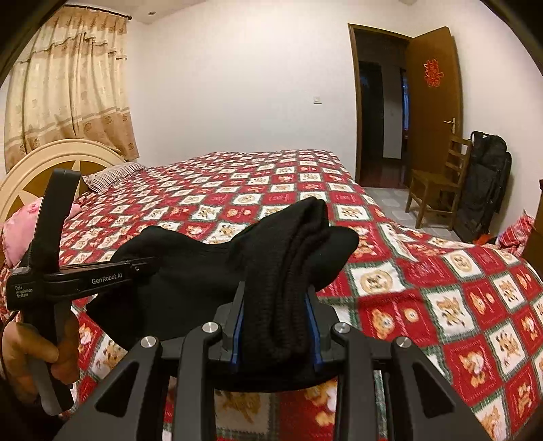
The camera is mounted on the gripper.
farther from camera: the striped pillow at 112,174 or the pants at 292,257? Between the striped pillow at 112,174 and the pants at 292,257, the object deeper in the scene is the striped pillow.
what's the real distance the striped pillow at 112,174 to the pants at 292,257 The estimated distance from the pants at 292,257 to the striped pillow at 112,174 is 1.87 meters.
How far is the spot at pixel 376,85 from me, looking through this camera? The spot at pixel 376,85 appears at a camera distance of 2.82 meters.
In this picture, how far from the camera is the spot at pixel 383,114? In this image, the depth of the spot at pixel 383,114 is roughly 3.11 meters.
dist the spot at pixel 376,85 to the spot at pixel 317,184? A string stretched from the spot at pixel 376,85 to the spot at pixel 317,184 would measure 3.80 meters.
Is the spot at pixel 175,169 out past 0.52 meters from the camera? yes
